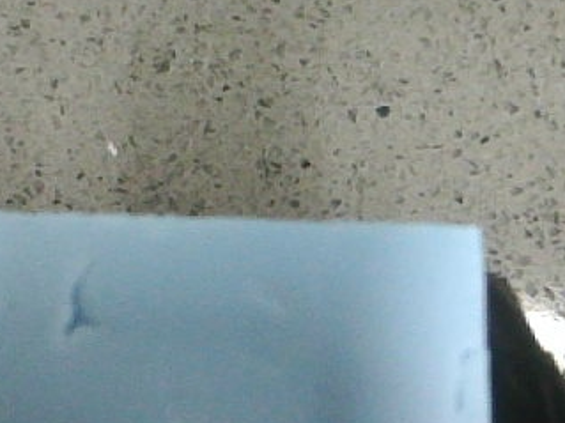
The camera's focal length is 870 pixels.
> Find the distance between the spot at <264, 227> and the camera.
~0.09 metres
> how far away is the spot at <248, 291> from the camera in this shot
~0.09 metres
> Using depth, how far is the spot at <445, 216> from the spot at <532, 6>?
~0.06 metres
> Say the depth of the spot at <551, 89>.
~0.21 metres
> Estimate how far from the lens the spot at <532, 6> is.
~0.22 metres
> How distant is the spot at <165, 16> from the spot at <551, 89>?
~0.10 metres
